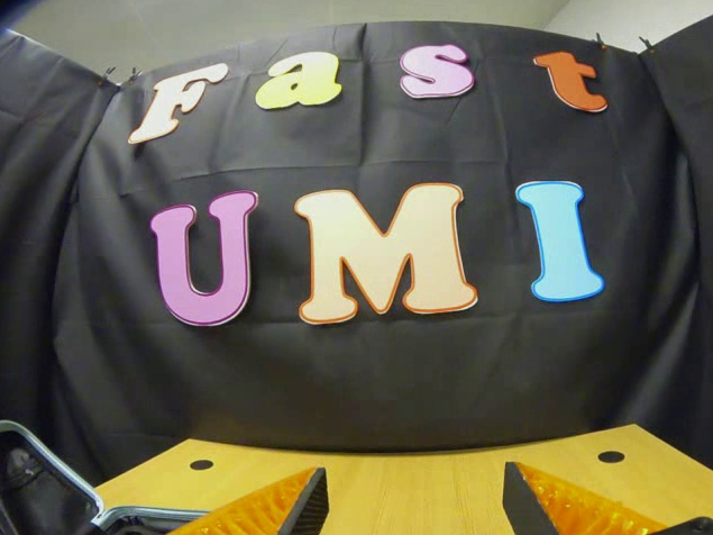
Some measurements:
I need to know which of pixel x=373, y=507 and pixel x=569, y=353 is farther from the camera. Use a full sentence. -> Between pixel x=373, y=507 and pixel x=569, y=353, the object deeper in the scene is pixel x=569, y=353.
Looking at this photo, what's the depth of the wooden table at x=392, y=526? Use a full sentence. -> The wooden table at x=392, y=526 lies at roughly 41.9 cm from the camera.
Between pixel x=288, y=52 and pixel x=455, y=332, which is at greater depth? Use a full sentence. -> Of pixel x=288, y=52 and pixel x=455, y=332, the one with the larger depth is pixel x=288, y=52.
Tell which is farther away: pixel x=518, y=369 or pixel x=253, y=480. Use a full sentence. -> In terms of distance to the camera, between pixel x=518, y=369 and pixel x=253, y=480 the larger belongs to pixel x=518, y=369.
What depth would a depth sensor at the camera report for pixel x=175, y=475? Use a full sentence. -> Pixel x=175, y=475 sits 56.6 cm from the camera.
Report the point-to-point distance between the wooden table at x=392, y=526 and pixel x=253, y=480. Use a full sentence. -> The segment joining the wooden table at x=392, y=526 and pixel x=253, y=480 has a length of 30.6 cm.
